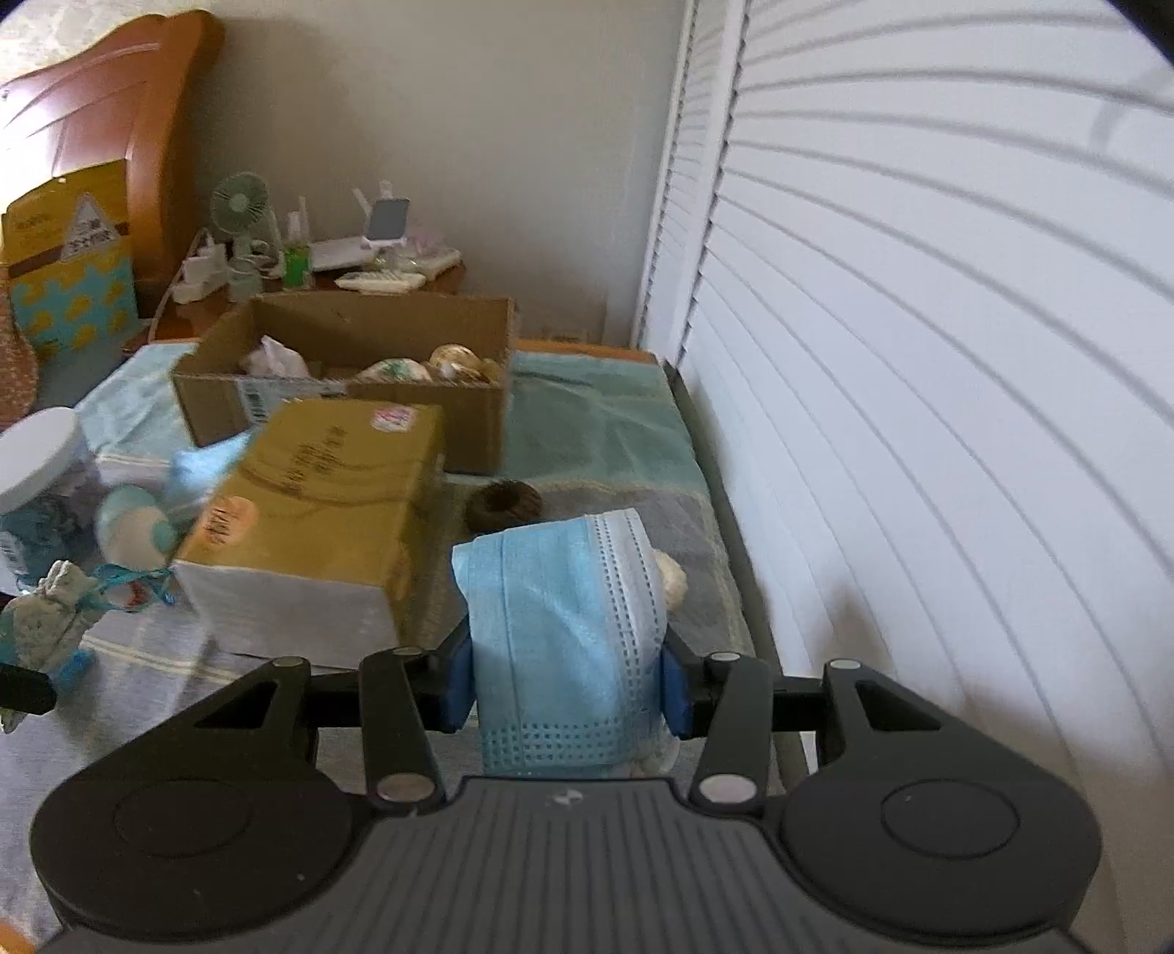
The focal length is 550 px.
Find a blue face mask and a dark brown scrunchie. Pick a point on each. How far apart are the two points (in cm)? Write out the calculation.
Blue face mask: at (564, 601), depth ≈ 12.8 cm
Dark brown scrunchie: at (503, 505), depth ≈ 30.5 cm
Offset across the image ≈ 4.2 cm
Depth offset = 30.5 - 12.8 = 17.7 cm
Distance = √(offset across the image² + depth offset²) = √(4.2² + 17.7²) = 18.2 cm
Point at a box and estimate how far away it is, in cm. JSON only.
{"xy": [340, 332], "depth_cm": 40.1}
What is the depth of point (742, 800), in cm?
5.4
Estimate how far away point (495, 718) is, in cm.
11.6
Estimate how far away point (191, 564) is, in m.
0.181
